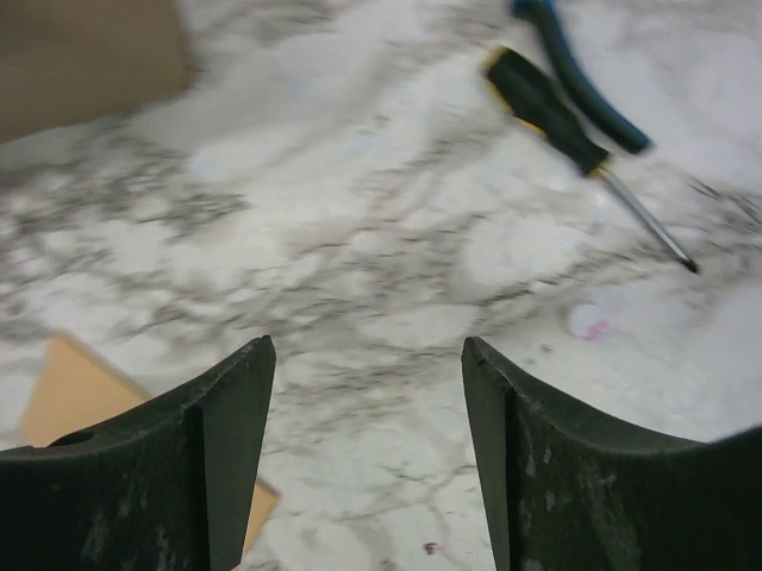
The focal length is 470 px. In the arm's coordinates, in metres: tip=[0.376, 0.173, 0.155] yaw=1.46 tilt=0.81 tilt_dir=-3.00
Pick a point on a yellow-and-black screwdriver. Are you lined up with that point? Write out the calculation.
Yellow-and-black screwdriver: at (522, 88)
Where the gripper would land if lowered straight down: (437, 299)
Error right in the picture ≈ 0.049 m
Error up in the picture ≈ 0.113 m
Picture right, in the arm's axes = (cos(yaw), sin(yaw)) = (cos(1.46), sin(1.46)) = (0.111, 0.994)
Picture up, in the arm's axes = (-sin(yaw), cos(yaw)) = (-0.994, 0.111)
Move = error right × picture right + error up × picture up = 0.049 × (0.111, 0.994) + 0.113 × (-0.994, 0.111) = (-0.107, 0.061) m
Goal = tip + move = (0.376, 0.173) + (-0.107, 0.061) = (0.269, 0.234) m
Length of the move = √((-0.107)² + 0.061²) = 0.123 m
Lined up (within 0.02 m)? 0.123 ≥ 0.02, so no
